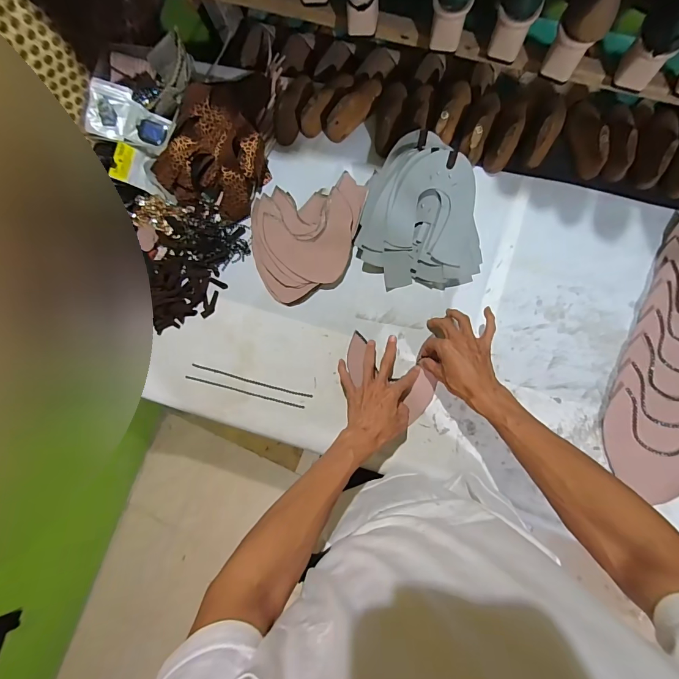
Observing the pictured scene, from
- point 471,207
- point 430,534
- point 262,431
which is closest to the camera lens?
point 430,534

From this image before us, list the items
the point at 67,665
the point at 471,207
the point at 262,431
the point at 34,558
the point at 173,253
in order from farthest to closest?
the point at 67,665, the point at 34,558, the point at 173,253, the point at 262,431, the point at 471,207

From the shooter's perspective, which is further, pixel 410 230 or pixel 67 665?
pixel 67 665

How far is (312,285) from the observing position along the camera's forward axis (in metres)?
0.66

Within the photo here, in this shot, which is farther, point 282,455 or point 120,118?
point 282,455

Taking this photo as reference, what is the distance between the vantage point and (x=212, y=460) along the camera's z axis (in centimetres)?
152.3

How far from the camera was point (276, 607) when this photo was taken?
34.3cm

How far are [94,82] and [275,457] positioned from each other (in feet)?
4.11

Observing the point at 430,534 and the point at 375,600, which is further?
the point at 430,534

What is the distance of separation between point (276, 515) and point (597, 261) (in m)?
0.64

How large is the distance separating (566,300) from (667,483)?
324 mm

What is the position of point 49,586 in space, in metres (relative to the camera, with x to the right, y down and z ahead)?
(-1.015, 0.863, 1.260)

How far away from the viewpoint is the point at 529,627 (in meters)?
0.23

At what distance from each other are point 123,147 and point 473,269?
2.236 ft

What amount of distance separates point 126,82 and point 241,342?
55.7 cm

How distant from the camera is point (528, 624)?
0.759ft

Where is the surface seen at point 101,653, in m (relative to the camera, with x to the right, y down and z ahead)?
(-0.847, 1.114, 1.281)

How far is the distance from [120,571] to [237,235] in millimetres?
1449

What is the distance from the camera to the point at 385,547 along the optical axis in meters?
0.35

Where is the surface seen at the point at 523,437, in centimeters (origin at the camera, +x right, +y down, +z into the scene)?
(22.2, 11.8, 43.4)

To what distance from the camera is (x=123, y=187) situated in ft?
2.19

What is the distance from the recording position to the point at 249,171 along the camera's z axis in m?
0.67

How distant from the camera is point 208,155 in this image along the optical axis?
25.27 inches
